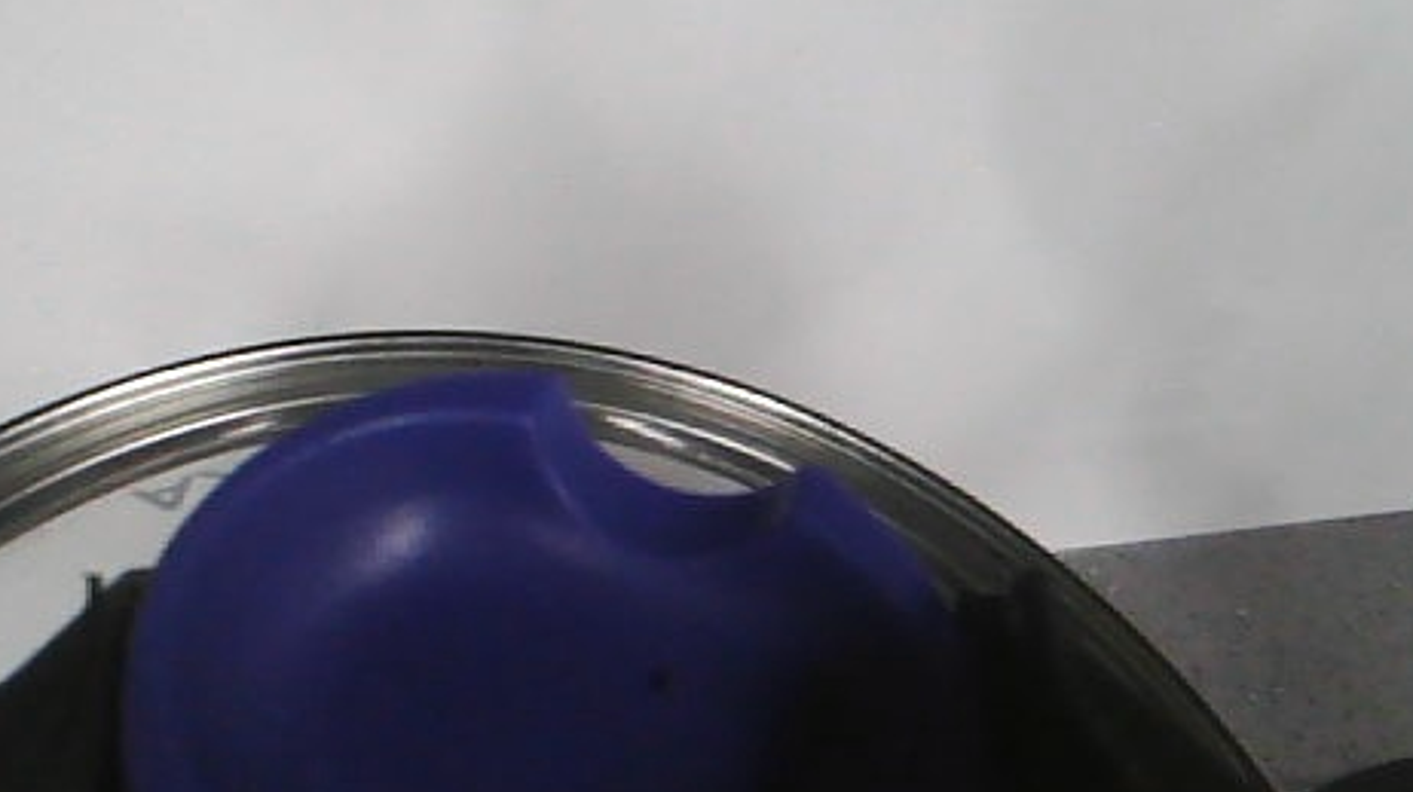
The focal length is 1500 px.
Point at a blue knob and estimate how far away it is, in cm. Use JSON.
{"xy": [530, 747], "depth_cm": 9.8}
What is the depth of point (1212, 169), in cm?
42.4
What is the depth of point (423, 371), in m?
0.19
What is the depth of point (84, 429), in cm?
17.2
